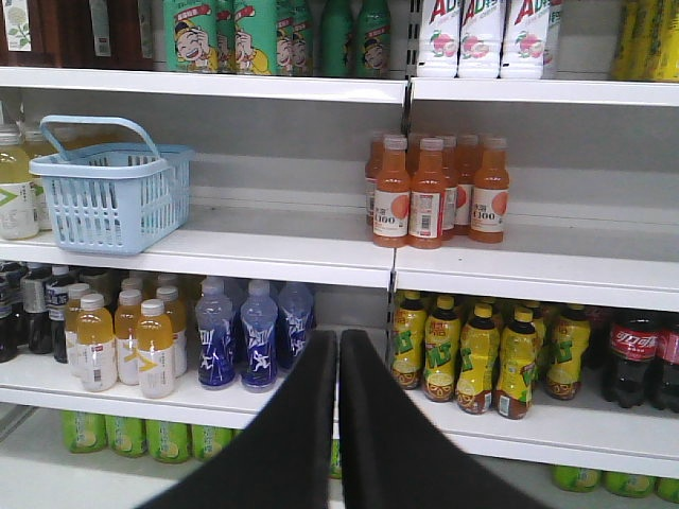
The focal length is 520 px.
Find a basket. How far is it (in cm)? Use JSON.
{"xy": [117, 196], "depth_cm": 83.2}
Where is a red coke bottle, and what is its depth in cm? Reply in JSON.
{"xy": [634, 329], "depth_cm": 96.1}
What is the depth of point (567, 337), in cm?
97.9
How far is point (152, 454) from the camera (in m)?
1.197
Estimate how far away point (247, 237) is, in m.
0.995
